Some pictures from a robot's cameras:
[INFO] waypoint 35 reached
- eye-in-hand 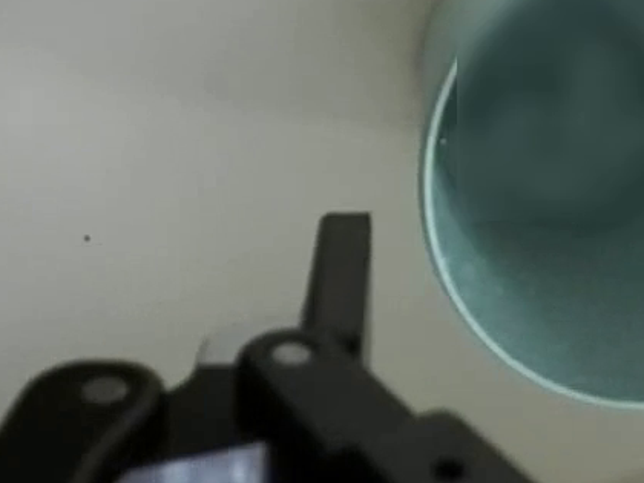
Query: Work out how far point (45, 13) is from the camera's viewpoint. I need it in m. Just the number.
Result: 0.300
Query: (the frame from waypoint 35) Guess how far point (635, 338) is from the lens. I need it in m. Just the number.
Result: 0.224
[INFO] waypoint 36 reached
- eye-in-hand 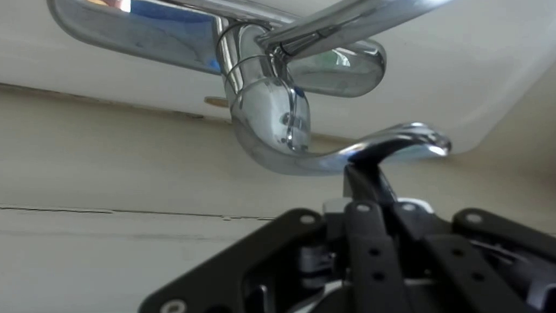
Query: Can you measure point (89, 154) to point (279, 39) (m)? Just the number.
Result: 0.169
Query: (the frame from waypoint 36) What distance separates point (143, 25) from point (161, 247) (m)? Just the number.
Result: 0.156
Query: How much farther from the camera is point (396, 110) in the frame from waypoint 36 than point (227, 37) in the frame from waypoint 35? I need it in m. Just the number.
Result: 0.086
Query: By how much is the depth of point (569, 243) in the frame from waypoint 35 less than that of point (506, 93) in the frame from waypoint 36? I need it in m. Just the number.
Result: 0.115
